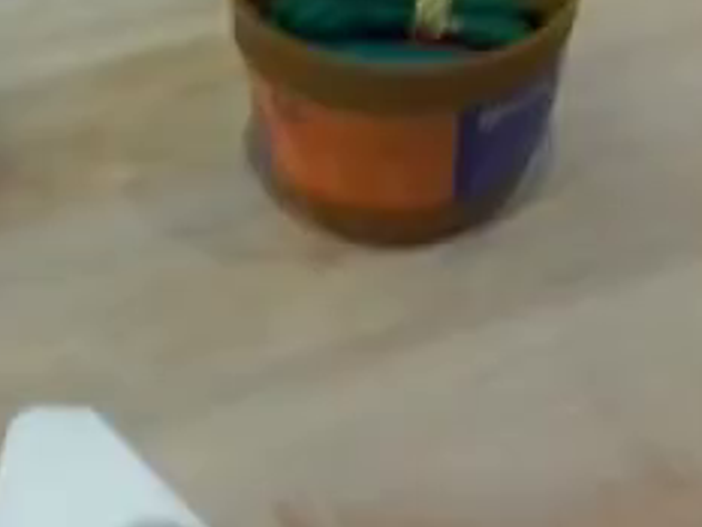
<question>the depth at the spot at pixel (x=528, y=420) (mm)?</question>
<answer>410 mm</answer>
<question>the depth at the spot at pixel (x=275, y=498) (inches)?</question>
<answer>15.3 in</answer>
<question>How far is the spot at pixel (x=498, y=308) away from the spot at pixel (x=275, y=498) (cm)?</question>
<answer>12.3 cm</answer>
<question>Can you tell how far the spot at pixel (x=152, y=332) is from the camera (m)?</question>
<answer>0.441 m</answer>
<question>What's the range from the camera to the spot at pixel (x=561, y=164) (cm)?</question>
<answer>50.6 cm</answer>
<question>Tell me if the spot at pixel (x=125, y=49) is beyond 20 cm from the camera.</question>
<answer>yes</answer>
